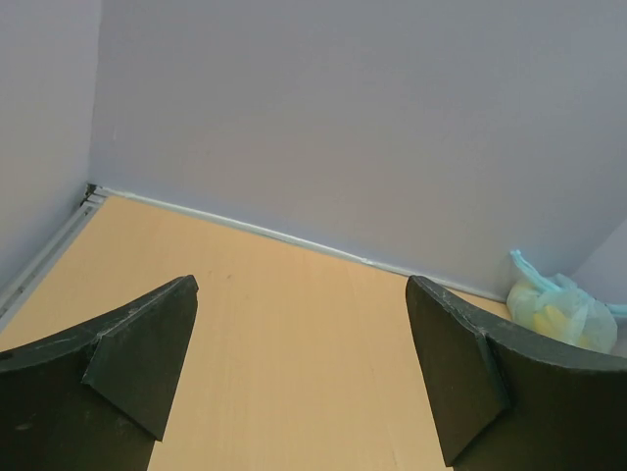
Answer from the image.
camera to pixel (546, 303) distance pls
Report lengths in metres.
Looks like 0.841 m.
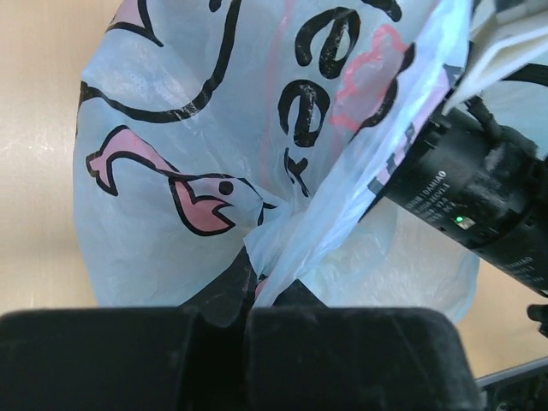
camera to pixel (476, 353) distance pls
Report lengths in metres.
Looks like 0.402 m.
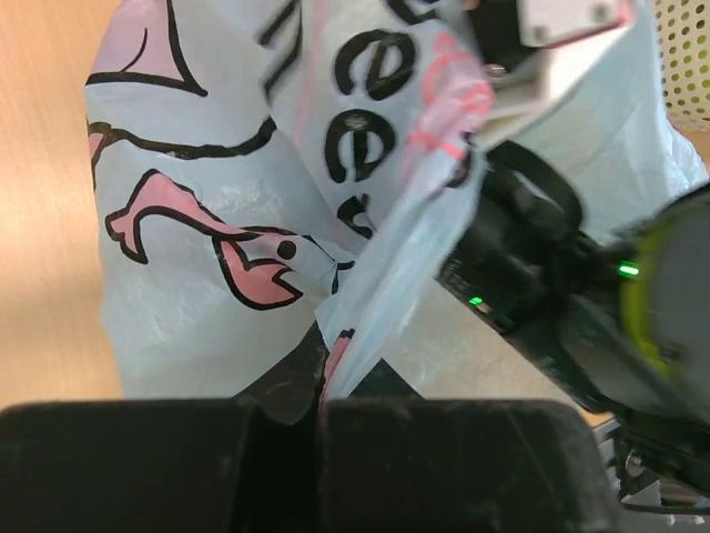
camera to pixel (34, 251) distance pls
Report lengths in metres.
Looks like 0.223 m.
